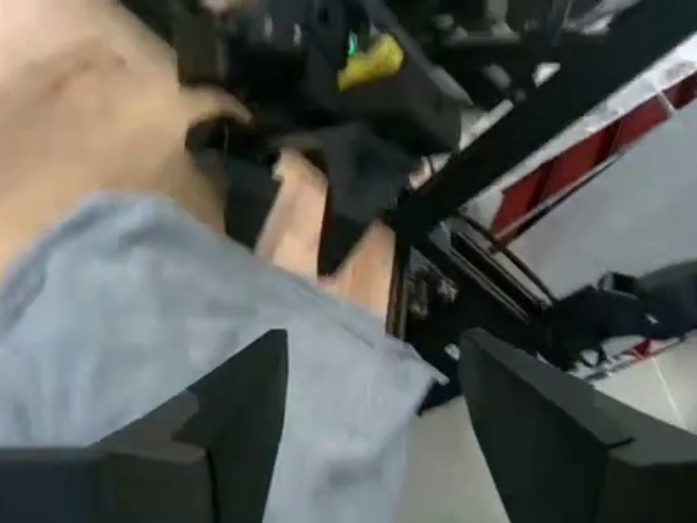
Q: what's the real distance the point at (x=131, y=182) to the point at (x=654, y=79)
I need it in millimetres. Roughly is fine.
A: Roughly 1951 millimetres
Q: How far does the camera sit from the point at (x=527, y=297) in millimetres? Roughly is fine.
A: Roughly 566 millimetres
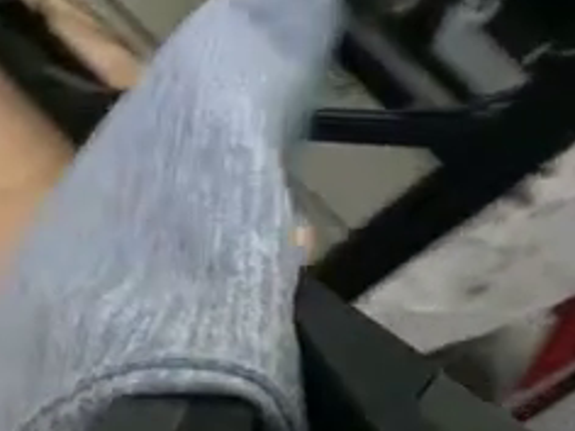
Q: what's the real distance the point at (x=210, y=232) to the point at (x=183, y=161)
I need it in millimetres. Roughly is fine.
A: Roughly 17 millimetres
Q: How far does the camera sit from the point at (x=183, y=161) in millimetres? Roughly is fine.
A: Roughly 108 millimetres
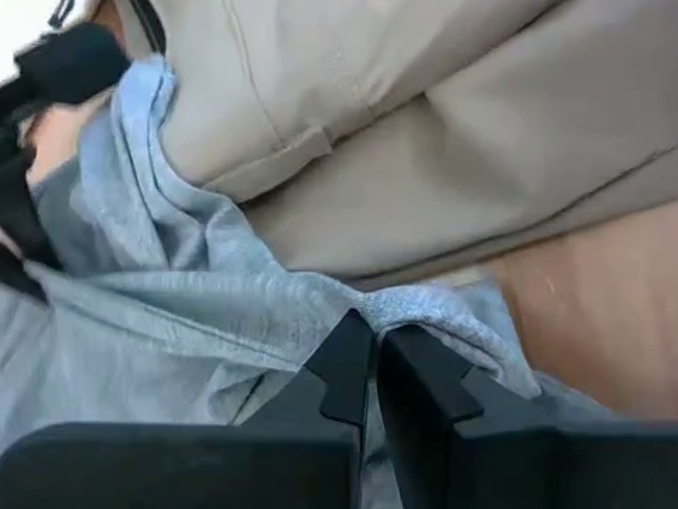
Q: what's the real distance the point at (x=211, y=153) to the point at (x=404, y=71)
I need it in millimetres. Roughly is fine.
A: Roughly 73 millimetres
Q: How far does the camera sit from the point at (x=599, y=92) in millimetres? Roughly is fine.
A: Roughly 133 millimetres
